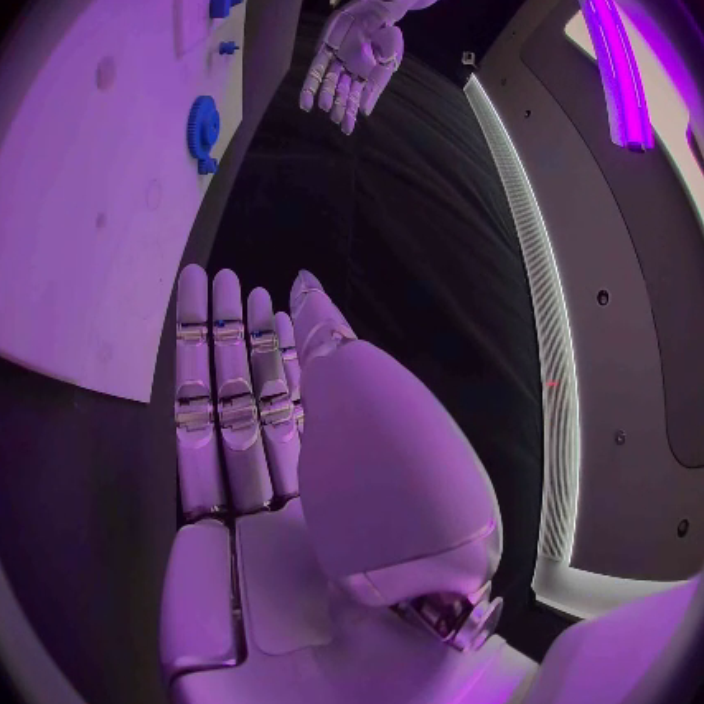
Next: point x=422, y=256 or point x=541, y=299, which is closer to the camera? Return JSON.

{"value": "point x=422, y=256"}

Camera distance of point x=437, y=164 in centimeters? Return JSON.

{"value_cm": 109.8}

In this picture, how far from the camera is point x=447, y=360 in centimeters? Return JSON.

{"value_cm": 85.5}

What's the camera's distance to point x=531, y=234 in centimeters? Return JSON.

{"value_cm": 126.7}

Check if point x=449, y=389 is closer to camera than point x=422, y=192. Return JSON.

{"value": true}

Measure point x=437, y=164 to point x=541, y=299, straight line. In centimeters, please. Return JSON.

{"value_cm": 97.9}

